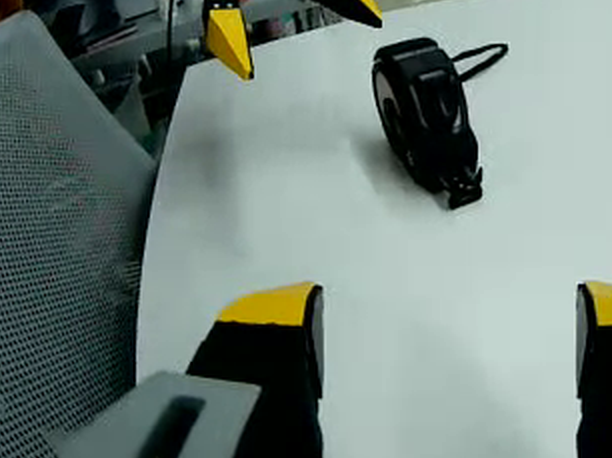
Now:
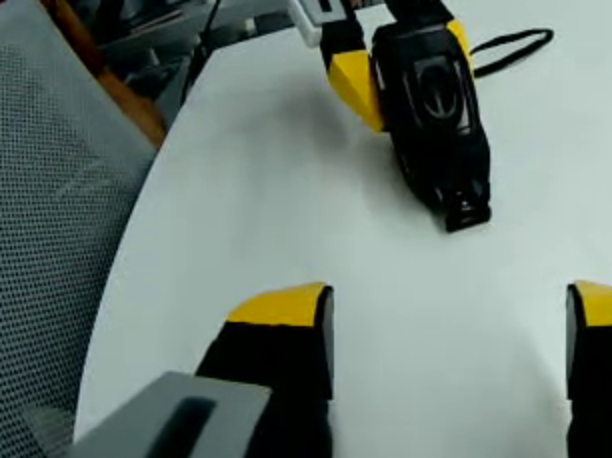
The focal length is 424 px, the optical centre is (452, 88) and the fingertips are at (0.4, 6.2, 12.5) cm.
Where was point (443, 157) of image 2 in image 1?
[440, 151]
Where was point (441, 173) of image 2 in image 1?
[438, 164]
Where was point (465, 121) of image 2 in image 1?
[457, 121]
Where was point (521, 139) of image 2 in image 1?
[490, 142]
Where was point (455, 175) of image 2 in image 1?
[453, 166]
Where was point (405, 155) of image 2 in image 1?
[409, 151]
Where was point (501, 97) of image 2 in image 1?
[475, 103]
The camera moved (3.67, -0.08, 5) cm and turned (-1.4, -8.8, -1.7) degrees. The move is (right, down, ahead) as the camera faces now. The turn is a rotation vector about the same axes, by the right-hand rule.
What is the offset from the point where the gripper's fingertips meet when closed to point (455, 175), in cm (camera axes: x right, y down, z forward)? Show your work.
In image 1: (453, 166)
Lens distortion: small
With the camera's turn undone = (453, 166) rotated by (1.4, 8.8, 1.7) degrees = (516, 157)
Parallax in x = 516 - 455 = 61 px
Pixels from centre = 516 - 452 = 64 px
Depth = (focal length · move right - pixels from centre · move ahead) / parallax = (424 · 3.67 - 64 · 5) / 61 = (1556.08 - 320) / 61 = 1236.08 / 61 = 20.3 cm
Right of the camera = (x - centre x) · depth / focal length = (455 - 452) · 20.3 / 424 = 0.1 cm
Down from the camera = (y - centre y) · depth / focal length = (175 - 88) · 20.3 / 424 = 4.2 cm
Offset = (right, down, depth) - fingertips = (0.1, 4.2, 20.3) - (0.4, 6.2, 12.5) = (-0.3, -2.0, 7.8) cm
Between the fingers? no
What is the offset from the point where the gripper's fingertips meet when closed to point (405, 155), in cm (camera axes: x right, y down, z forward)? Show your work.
In image 1: (409, 151)
Lens distortion: small
With the camera's turn undone = (409, 151) rotated by (1.4, 8.8, 1.7) degrees = (473, 140)
Parallax in x = 473 - 405 = 68 px
Pixels from centre = 473 - 452 = 21 px
Depth = (focal length · move right - pixels from centre · move ahead) / parallax = (424 · 3.67 - 21 · 5) / 68 = (1556.08 - 105) / 68 = 1451.08 / 68 = 21.3 cm
Right of the camera = (x - centre x) · depth / focal length = (405 - 452) · 21.3 / 424 = -2.4 cm
Down from the camera = (y - centre y) · depth / focal length = (155 - 88) · 21.3 / 424 = 3.4 cm
Offset = (right, down, depth) - fingertips = (-2.4, 3.4, 21.3) - (0.4, 6.2, 12.5) = (-2.8, -2.8, 8.8) cm
Between the fingers? no
